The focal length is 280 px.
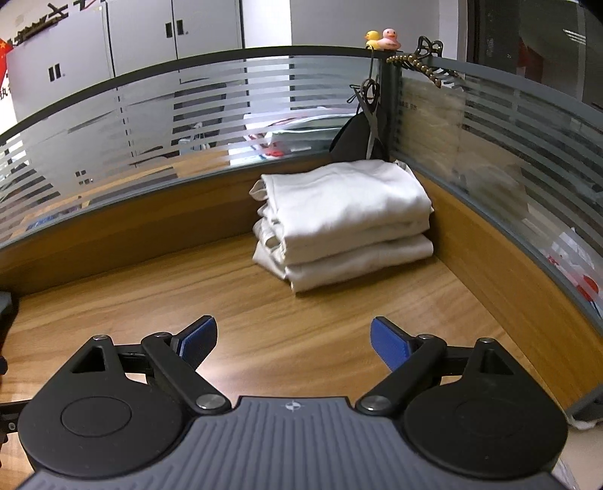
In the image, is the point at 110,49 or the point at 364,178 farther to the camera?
the point at 110,49

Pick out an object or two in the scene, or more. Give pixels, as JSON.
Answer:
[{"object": "frosted glass partition", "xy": [225, 112]}]

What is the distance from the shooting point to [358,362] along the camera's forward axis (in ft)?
1.280

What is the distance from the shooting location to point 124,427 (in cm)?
4.3

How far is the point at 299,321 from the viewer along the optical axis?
0.455 m

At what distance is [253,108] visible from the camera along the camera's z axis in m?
0.459

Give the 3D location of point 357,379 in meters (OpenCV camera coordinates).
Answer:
(0.093, 0.173, 0.371)

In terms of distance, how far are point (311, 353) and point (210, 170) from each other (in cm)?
37.3

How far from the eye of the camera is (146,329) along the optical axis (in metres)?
0.441

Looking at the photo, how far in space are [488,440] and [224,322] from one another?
0.453 meters

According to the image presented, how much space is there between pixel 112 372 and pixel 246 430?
41 mm

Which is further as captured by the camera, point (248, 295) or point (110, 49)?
point (110, 49)

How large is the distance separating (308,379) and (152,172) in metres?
0.458

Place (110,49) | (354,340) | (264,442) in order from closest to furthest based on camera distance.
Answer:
(264,442) → (354,340) → (110,49)

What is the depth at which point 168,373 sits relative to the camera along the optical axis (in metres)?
0.068

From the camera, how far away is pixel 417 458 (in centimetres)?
3.9

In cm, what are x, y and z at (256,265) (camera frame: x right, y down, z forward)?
(-6.8, 1.5, 54.9)

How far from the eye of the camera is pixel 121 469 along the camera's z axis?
33mm
